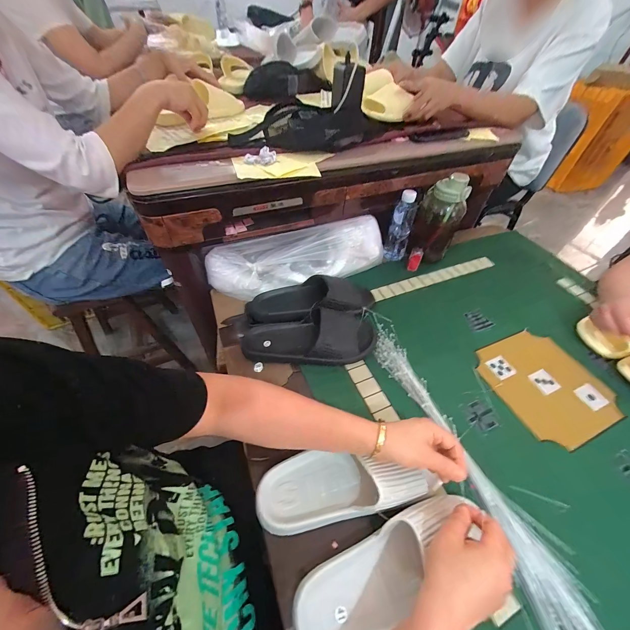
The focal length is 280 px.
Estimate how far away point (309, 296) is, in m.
0.58
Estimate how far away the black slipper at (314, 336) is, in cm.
54.4
